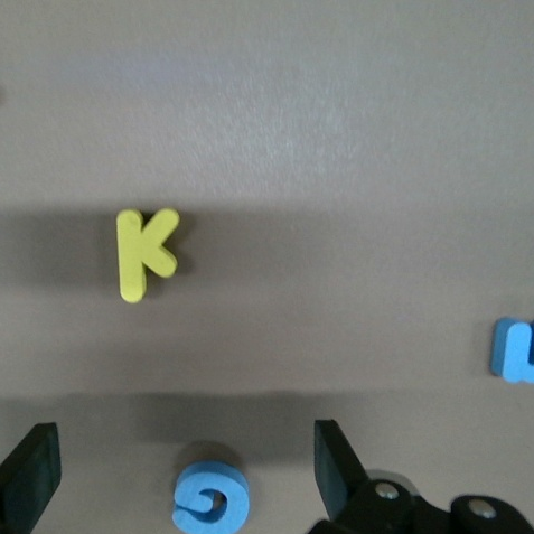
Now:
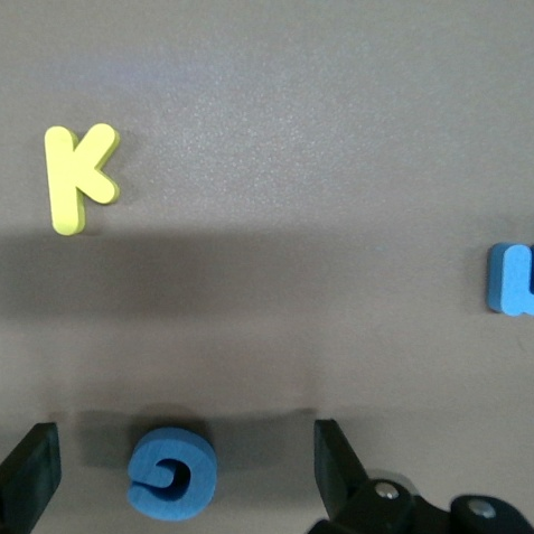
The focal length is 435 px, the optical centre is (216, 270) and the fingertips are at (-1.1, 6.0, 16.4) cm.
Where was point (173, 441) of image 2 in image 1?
[214, 474]
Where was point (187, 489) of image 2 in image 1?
[224, 514]
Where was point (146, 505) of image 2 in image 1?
[187, 526]
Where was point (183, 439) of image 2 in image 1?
[222, 472]
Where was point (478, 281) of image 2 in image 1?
[483, 350]
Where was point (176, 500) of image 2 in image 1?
[214, 523]
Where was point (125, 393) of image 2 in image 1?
[171, 428]
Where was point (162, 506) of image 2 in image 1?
[202, 527]
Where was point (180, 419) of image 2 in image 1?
[220, 454]
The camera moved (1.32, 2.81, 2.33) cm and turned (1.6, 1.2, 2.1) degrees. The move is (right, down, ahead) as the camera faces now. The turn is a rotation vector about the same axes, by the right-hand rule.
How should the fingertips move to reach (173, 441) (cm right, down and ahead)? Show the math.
In image 1: (214, 474)
Lens distortion: small
Corrected for the turn = (214, 474) rotated by (-1.6, -1.2, -2.1) degrees = (213, 489)
Shift in y = 489 − 441 = 48 px
Pixels from centre = 489 − 270 = 219 px
Depth = (focal length × move down − pixels from centre × move ahead) / shift = (435 × 2.81 − 219 × 2.33) / 48 = (1222.35 − 510.27) / 48 = 712.08 / 48 = 14.8 cm
Right of the camera = (x − centre x) × depth / focal length = (173 − 216) × 14.8 / 435 = -1.5 cm
Down from the camera = (y − centre y) × depth / focal length = (441 − 270) × 14.8 / 435 = 5.8 cm
Offset = (right, down, depth) − fingertips = (-1.5, 5.8, 14.8) − (-1.1, 6.0, 16.4) = (-0.4, -0.2, -1.6) cm
Between the fingers? yes
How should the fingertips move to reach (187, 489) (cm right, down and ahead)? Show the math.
In image 1: (224, 514)
Lens distortion: small
Corrected for the turn = (224, 514) rotated by (-1.6, -1.2, -2.1) degrees = (224, 530)
Shift in y = 530 − 489 = 41 px
Pixels from centre = 530 − 270 = 260 px
Depth = (focal length × move down − pixels from centre × move ahead) / shift = (435 × 2.81 − 260 × 2.33) / 41 = (1222.35 − 605.8) / 41 = 616.55 / 41 = 15.0 cm
Right of the camera = (x − centre x) × depth / focal length = (187 − 216) × 15.0 / 435 = -1.0 cm
Down from the camera = (y − centre y) × depth / focal length = (489 − 270) × 15.0 / 435 = 7.6 cm
Offset = (right, down, depth) − fingertips = (-1.0, 7.6, 15.0) − (-1.1, 6.0, 16.4) = (0.1, 1.6, -1.4) cm
Between the fingers? maybe
